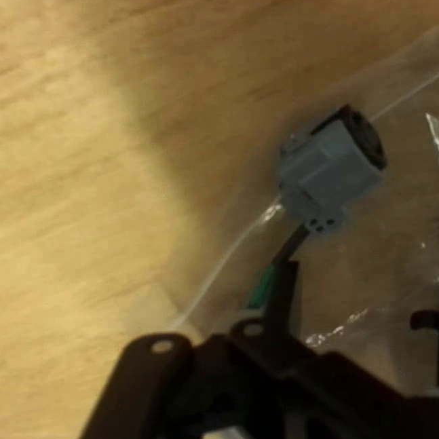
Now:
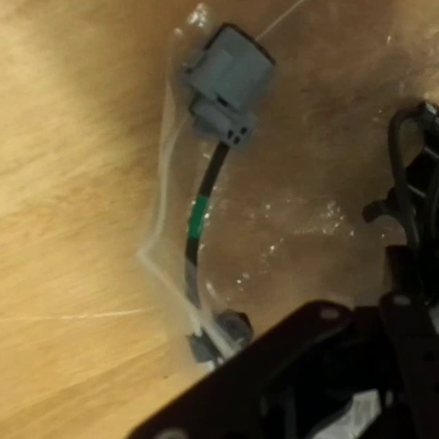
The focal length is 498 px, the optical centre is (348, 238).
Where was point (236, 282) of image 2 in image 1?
hidden
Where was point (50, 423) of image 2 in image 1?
out of view
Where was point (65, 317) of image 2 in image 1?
hidden
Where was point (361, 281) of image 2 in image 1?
out of view
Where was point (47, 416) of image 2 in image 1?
out of view
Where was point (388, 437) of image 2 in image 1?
on the gripper
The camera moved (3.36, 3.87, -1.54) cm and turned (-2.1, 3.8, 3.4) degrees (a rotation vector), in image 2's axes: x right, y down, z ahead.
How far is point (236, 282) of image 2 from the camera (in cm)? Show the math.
In image 1: hidden, so can't triangulate
Depth by eye ≈ 20.6 cm
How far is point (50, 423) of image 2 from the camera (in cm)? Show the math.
In image 1: out of view, so can't triangulate
Depth by eye ≈ 21.5 cm
